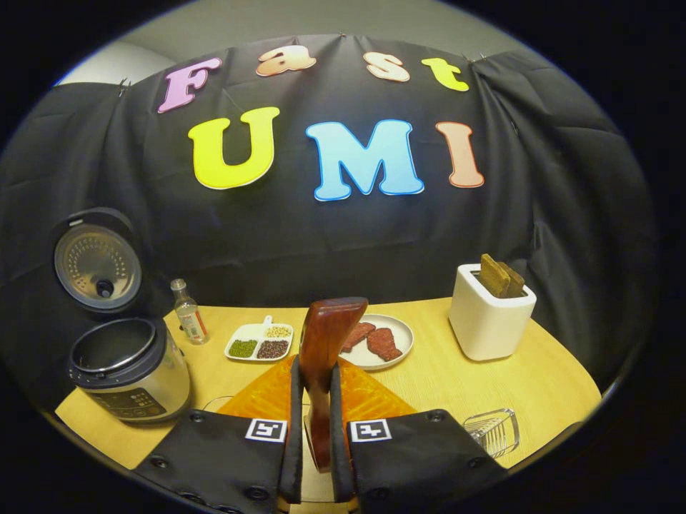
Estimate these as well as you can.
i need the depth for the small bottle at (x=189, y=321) approximately 47.4 cm
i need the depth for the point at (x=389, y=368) approximately 41.3 cm
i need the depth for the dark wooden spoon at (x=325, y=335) approximately 10.3 cm
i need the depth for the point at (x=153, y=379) approximately 19.4 cm
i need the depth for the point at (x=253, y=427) approximately 5.5 cm
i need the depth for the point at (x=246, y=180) approximately 64.3 cm
